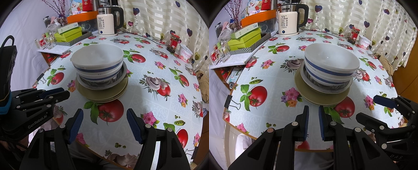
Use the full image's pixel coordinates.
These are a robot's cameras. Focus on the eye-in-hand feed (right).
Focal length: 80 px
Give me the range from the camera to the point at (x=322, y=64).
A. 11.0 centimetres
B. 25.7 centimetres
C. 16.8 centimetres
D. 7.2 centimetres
A. 11.0 centimetres
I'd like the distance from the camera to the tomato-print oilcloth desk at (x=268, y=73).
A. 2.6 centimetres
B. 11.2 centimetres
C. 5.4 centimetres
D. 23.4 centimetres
D. 23.4 centimetres
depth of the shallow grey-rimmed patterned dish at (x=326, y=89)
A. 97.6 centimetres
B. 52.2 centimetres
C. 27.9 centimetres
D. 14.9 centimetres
D. 14.9 centimetres
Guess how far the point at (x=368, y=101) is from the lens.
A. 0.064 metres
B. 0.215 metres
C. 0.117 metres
B. 0.215 metres
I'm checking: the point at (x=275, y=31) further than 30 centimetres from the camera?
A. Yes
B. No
A. Yes
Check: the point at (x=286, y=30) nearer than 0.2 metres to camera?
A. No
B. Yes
A. No
